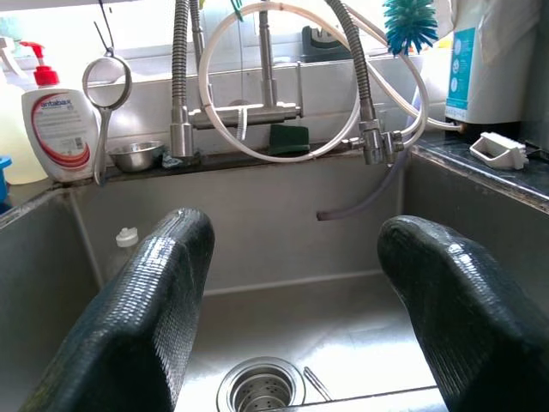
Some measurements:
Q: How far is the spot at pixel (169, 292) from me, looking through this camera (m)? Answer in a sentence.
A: The range from the camera to the spot at pixel (169, 292) is 0.064 metres.
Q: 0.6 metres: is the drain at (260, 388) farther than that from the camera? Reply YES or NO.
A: NO.
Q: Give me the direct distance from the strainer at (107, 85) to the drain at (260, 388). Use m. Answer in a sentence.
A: In the real scene, the strainer at (107, 85) and the drain at (260, 388) are separated by 0.471 metres, point to point.
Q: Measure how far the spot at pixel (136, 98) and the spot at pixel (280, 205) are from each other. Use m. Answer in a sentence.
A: In the real scene, the spot at pixel (136, 98) and the spot at pixel (280, 205) are separated by 0.276 metres, point to point.
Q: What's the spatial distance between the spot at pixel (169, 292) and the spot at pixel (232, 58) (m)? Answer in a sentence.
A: The 3D distance between the spot at pixel (169, 292) and the spot at pixel (232, 58) comes to 0.511 metres.
